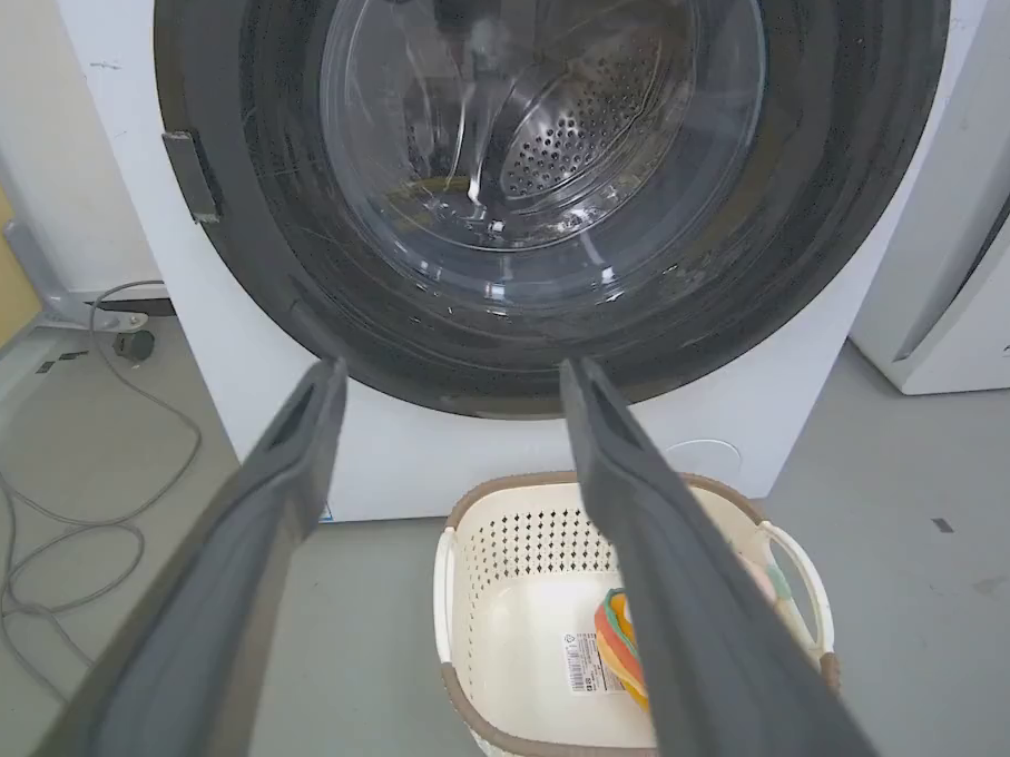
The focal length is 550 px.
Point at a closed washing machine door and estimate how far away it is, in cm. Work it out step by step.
Position in the image: (257, 233)
Edge pixels: (182, 187), (895, 187)
Size in pixels = 895 - 182 = 713 px
Physical size ~ 48.4 cm
Distance = focal length * physical size / size in pixels = 550 * 48.4 / 713 = 37.3 cm
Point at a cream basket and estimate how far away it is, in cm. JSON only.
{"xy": [513, 482], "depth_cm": 53.8}
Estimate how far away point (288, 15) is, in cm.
33.4
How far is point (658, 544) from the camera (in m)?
0.063
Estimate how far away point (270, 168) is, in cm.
37.7
